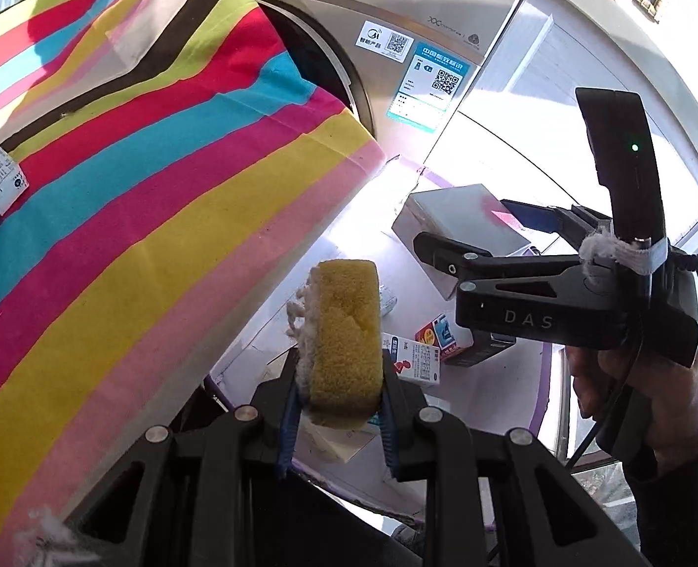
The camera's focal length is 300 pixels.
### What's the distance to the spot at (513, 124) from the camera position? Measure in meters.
The depth is 0.344 m.

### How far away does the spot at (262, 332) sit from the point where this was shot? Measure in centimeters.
About 28.0 cm.

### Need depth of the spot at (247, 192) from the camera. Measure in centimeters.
The depth is 17.9 cm.

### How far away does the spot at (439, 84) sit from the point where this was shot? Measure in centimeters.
29.1 cm.

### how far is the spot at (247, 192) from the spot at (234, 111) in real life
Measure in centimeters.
Roughly 11.2 cm.

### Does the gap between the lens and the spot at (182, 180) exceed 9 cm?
yes

